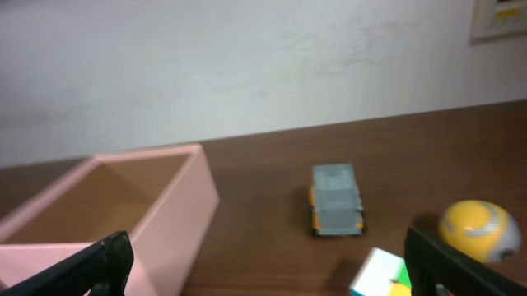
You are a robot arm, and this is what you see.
[request] In the frame, is the toy to the right or to the left of the yellow ball?
[A] right
[B] left
[reply] [B] left
[request] Looking at this image, if the gripper moves 0.063 meters forward, will the fingertips travel beyond the yellow ball?
[A] Yes
[B] No
[reply] [B] No
[request] Looking at this image, if the gripper moves 0.4 meters forward, will the fingertips travel beyond the toy?
[A] No
[B] Yes
[reply] [B] Yes
